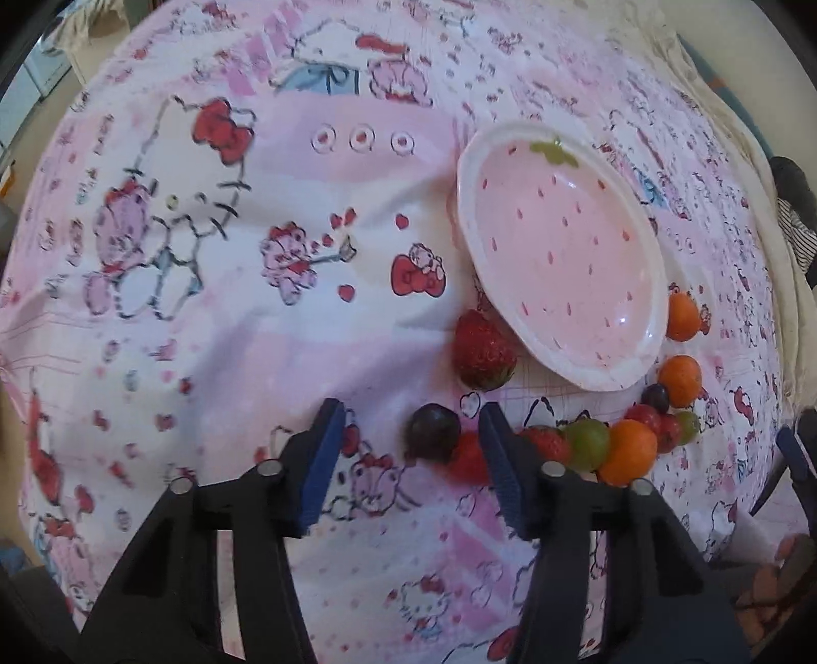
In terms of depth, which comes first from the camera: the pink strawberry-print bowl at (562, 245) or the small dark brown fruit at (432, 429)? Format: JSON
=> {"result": "small dark brown fruit"}
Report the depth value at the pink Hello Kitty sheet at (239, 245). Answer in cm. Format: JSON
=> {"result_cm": 13.8}
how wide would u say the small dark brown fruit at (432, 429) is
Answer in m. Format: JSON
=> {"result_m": 0.024}
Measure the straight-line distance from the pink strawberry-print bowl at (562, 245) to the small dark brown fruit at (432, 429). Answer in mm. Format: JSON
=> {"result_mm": 160}
